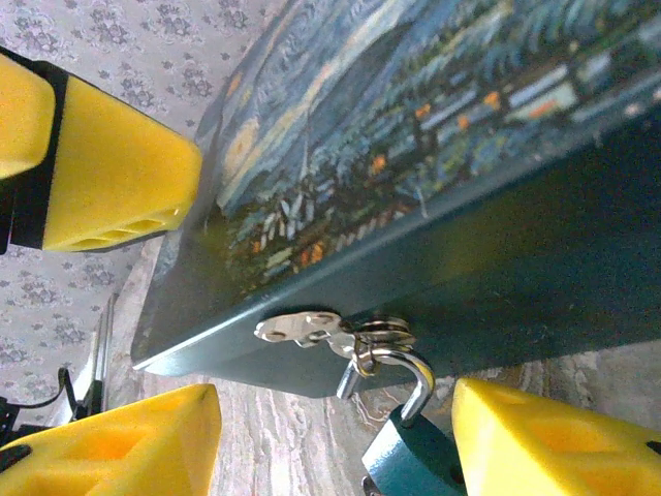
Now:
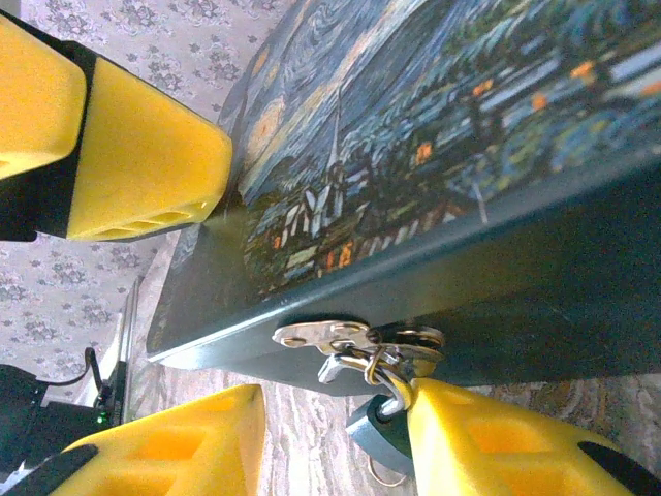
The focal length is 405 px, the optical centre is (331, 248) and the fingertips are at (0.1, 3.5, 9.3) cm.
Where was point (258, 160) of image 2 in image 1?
[236, 175]
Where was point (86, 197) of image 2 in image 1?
[61, 209]
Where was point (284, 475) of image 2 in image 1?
[266, 478]
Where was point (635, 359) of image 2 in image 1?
[566, 342]
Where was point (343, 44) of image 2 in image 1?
[310, 71]
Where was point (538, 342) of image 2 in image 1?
[484, 331]
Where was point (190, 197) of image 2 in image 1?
[163, 205]
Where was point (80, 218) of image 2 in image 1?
[55, 229]
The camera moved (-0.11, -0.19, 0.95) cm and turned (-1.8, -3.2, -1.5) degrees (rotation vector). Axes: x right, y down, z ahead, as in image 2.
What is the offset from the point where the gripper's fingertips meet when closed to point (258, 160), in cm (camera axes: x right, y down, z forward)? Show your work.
Same point in image 1: (236, 175)
Lens distortion: small
Without the rotation = (236, 175) rotated by (1.8, 3.2, 1.5) degrees = (261, 161)
Disparity in x = 261 - 258 = 3 px, too small to triangulate
Depth by eye ~ 11.0 cm
Right of the camera = (x - centre x) * depth / focal length = (258 - 331) * 11.0 / 405 = -2.0 cm
Down from the camera = (y - centre y) * depth / focal length = (160 - 248) * 11.0 / 405 = -2.4 cm
From the fingertips = (right, down, depth) - fingertips = (-2.0, -2.4, 11.0) - (0.1, 3.5, 9.3) = (-2.1, -5.9, 1.7) cm
If I closed now, would that point be between the fingertips? no
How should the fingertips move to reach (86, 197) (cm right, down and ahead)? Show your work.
Same point in image 1: (61, 209)
Lens distortion: small
Without the rotation = (61, 209) rotated by (1.8, 3.2, 1.5) degrees = (93, 191)
Disparity in x = 93 - 86 = 7 px, too small to triangulate
Depth by eye ~ 12.2 cm
Right of the camera = (x - centre x) * depth / focal length = (86 - 331) * 12.2 / 405 = -7.4 cm
Down from the camera = (y - centre y) * depth / focal length = (197 - 248) * 12.2 / 405 = -1.5 cm
From the fingertips = (right, down, depth) - fingertips = (-7.4, -1.5, 12.2) - (0.1, 3.5, 9.3) = (-7.5, -5.0, 2.9) cm
If I closed now, would that point be between the fingertips? no
